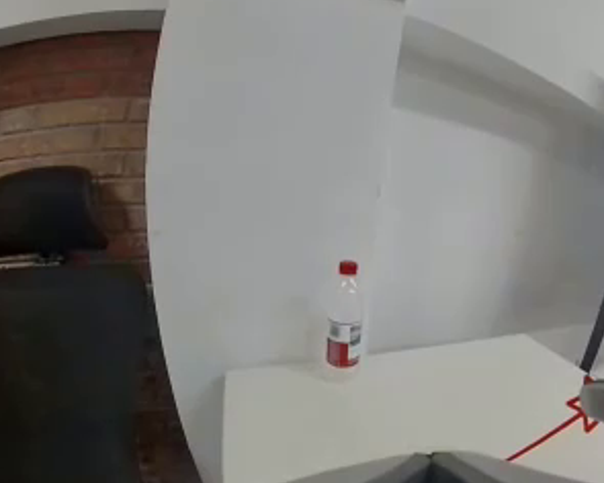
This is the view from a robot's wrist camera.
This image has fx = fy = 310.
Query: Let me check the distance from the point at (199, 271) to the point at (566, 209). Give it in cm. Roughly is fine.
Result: 115 cm
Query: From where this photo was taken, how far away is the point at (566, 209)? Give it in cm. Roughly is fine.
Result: 85 cm
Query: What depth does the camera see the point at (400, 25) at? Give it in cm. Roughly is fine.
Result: 52 cm
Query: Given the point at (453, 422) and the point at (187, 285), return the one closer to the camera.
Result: The point at (453, 422)
